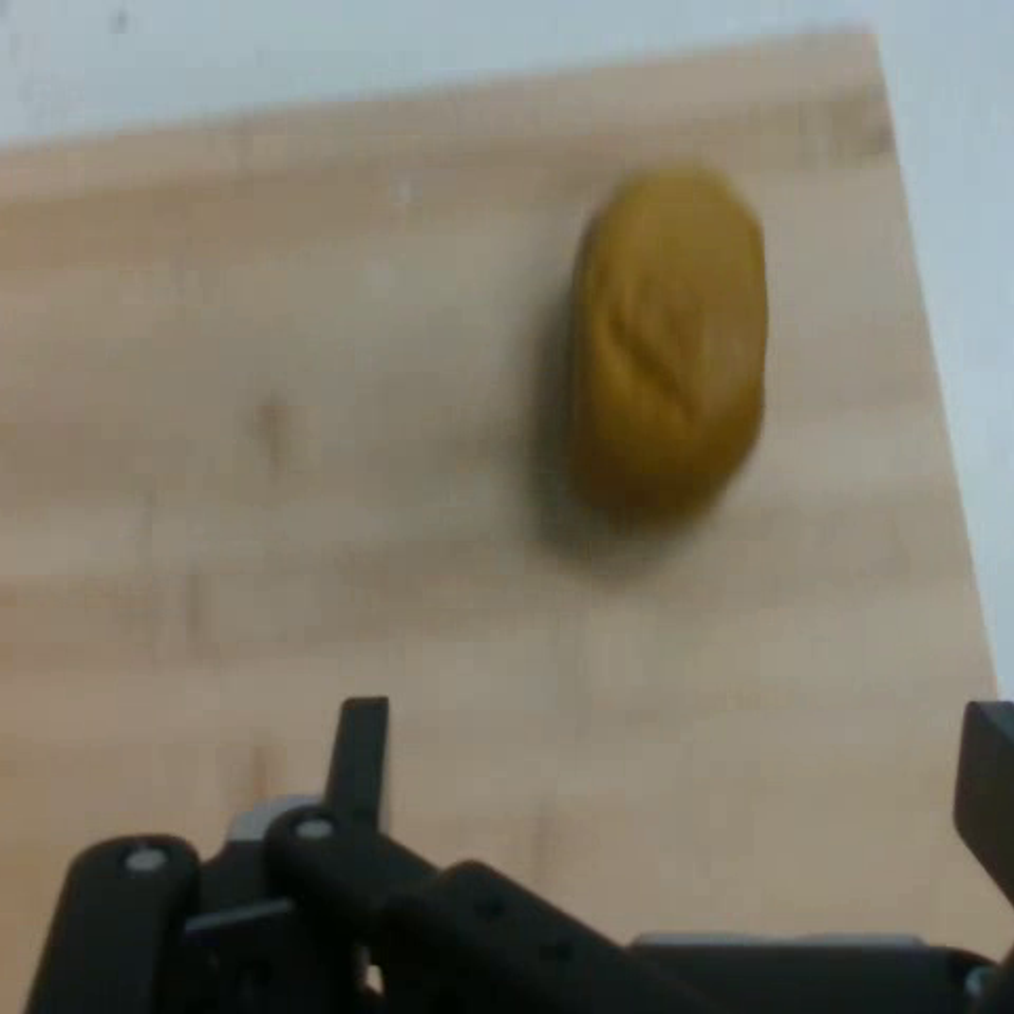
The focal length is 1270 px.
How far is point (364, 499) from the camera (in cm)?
37.1
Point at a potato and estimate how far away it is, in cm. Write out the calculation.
Location: (670, 336)
Endpoints: (567, 346), (765, 351)
Span in the image = √((765 - 567)² + (351 - 346)²) = 198 px
True span ≈ 5.1 cm
Distance = focal length · true span / span in the image = 1270 · 5.1 / 198 = 32.7 cm
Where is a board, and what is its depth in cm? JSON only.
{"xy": [98, 465], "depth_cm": 38.2}
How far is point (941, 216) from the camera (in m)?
0.380
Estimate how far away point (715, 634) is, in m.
0.351
